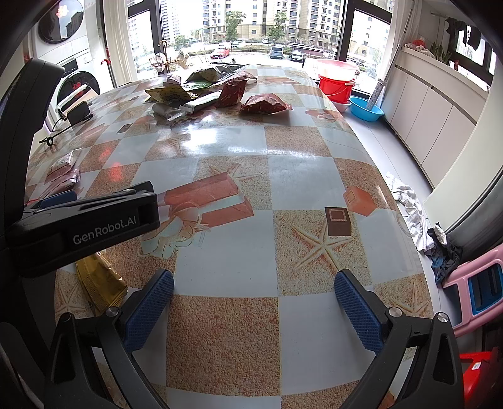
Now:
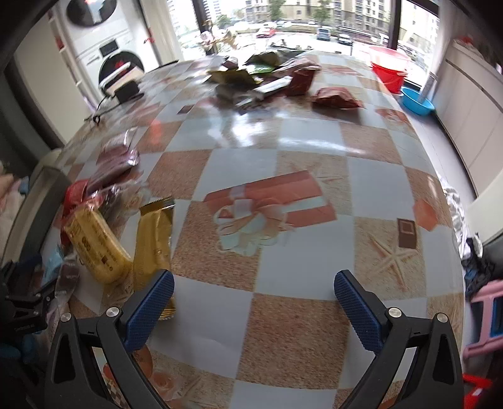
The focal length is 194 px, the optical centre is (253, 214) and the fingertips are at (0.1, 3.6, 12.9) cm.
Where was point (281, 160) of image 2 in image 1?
[202, 165]
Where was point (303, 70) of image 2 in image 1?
[234, 81]
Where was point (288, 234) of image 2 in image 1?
[203, 234]
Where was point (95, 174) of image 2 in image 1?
[43, 193]
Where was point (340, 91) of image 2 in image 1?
[267, 97]
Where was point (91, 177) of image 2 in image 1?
[40, 196]
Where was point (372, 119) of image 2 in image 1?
[302, 119]
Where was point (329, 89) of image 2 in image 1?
[257, 96]
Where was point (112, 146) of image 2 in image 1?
[58, 165]
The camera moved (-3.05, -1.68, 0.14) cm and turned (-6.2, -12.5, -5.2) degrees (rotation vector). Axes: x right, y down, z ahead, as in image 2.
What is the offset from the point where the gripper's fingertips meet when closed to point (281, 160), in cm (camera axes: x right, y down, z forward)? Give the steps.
In image 1: (202, 165)
Lens distortion: too large to triangulate
Depth by eye: about 16.9 cm
Right of the camera: about 2.6 cm
Down from the camera: about -4.9 cm
From the fingertips = (right, down, depth) - fingertips = (2.6, -4.9, 16.9) - (0.1, 3.6, 12.9) = (2.5, -8.5, 4.0) cm
Between the fingers? no
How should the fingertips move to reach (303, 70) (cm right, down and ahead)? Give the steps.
In image 1: (234, 81)
Lens distortion: too large to triangulate
Depth by eye: about 21.6 cm
Right of the camera: about 7.2 cm
Down from the camera: about -20.9 cm
From the fingertips = (right, down, depth) - fingertips = (7.2, -20.9, 21.6) - (0.1, 3.6, 12.9) = (7.1, -24.5, 8.7) cm
Between the fingers? no
